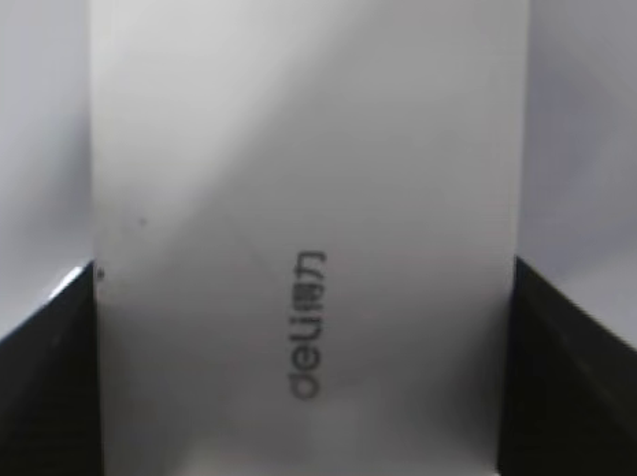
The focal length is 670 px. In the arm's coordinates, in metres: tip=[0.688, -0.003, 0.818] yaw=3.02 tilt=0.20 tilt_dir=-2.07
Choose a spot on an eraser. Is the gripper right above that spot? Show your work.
Eraser: at (306, 179)
Spot straight below the gripper: (302, 295)
Error right in the picture ~ -0.001 m
Error up in the picture ~ 0.028 m
Picture right, in the arm's axes = (cos(yaw), sin(yaw)) = (cos(3.02), sin(3.02)) = (-0.993, 0.121)
Picture up, in the arm's axes = (-sin(yaw), cos(yaw)) = (-0.121, -0.993)
Move = error right * picture right + error up * picture up = -0.001 * (-0.993, 0.121) + 0.028 * (-0.121, -0.993) = (-0.002, -0.028) m
Goal = tip + move = (0.688, -0.003) + (-0.002, -0.028) = (0.686, -0.031) m
Distance to move = sqrt((-0.002)**2 + (-0.028)**2) = 0.028 m
Lined up (within 0.02 m)? 0.028 >= 0.02, so no
